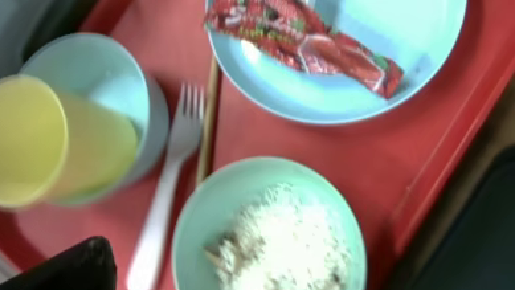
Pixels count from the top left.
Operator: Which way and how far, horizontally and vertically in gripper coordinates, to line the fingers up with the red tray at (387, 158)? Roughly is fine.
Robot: Right: 4 centimetres; down: 8 centimetres.
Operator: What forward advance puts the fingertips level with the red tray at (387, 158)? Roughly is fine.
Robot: Roughly 18 centimetres.
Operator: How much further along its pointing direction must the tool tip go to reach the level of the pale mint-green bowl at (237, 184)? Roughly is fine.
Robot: Roughly 16 centimetres.
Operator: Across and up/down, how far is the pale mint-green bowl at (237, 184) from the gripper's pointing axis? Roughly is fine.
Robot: Left: 6 centimetres; down: 10 centimetres.
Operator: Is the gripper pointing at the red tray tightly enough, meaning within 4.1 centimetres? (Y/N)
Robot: N.
